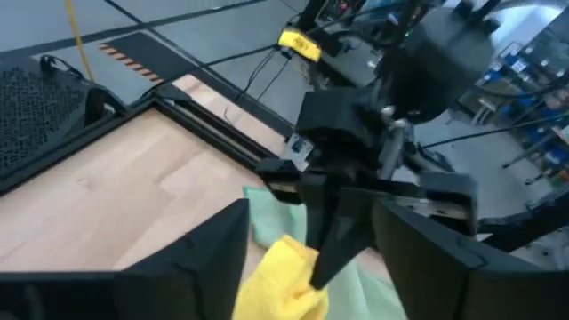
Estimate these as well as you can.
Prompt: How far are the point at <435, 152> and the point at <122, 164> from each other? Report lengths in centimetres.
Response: I get 96.0 cm.

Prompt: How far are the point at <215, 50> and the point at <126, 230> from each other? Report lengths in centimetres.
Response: I get 244.5 cm.

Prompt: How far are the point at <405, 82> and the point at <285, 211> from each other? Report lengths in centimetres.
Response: I get 36.3 cm.

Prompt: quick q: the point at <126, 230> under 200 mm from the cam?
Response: no

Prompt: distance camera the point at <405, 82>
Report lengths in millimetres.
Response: It's 227 mm away.

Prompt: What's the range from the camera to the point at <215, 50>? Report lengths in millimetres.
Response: It's 2546 mm away.

